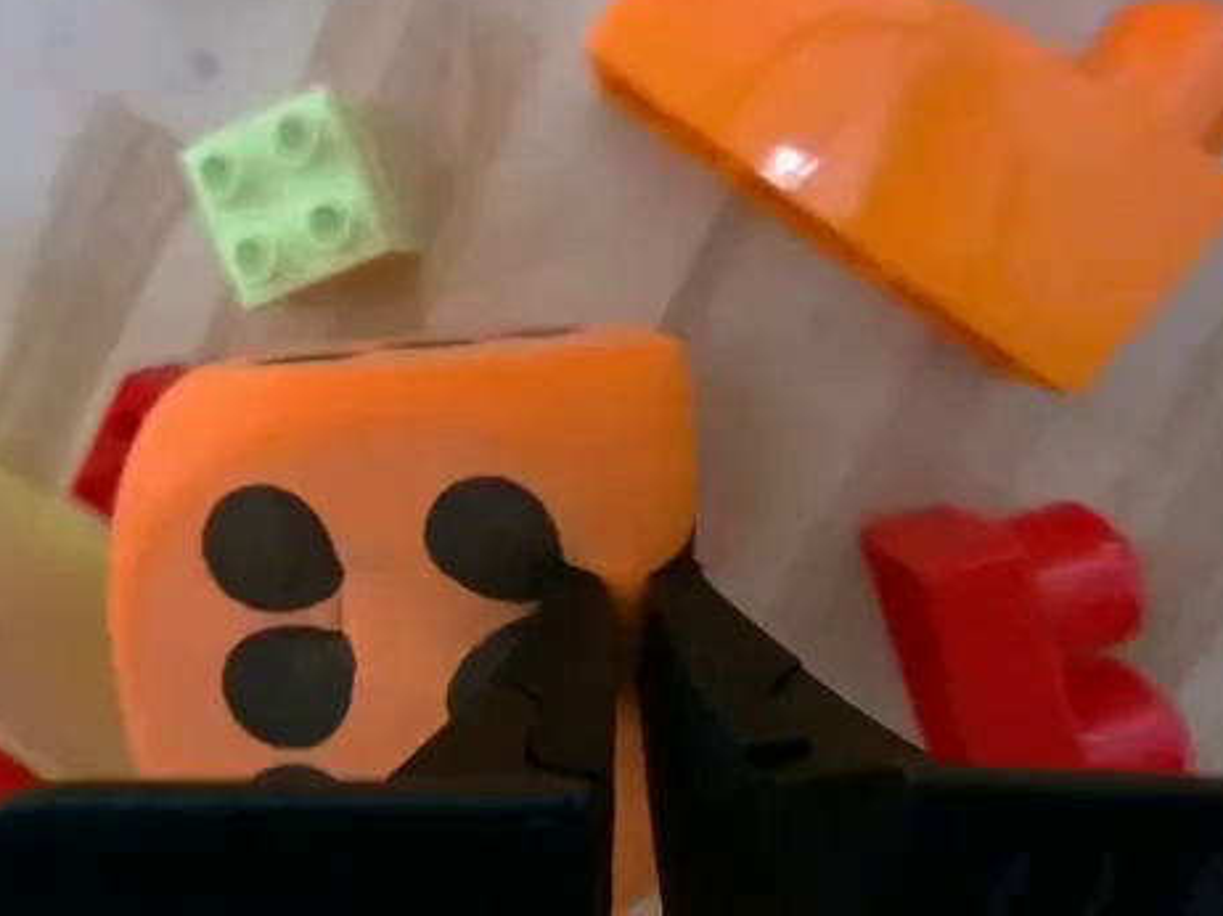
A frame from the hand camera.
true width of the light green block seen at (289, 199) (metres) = 0.035
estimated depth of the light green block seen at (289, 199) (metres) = 0.154
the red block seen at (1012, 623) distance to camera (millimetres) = 137
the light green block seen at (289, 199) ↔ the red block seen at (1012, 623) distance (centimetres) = 14.2
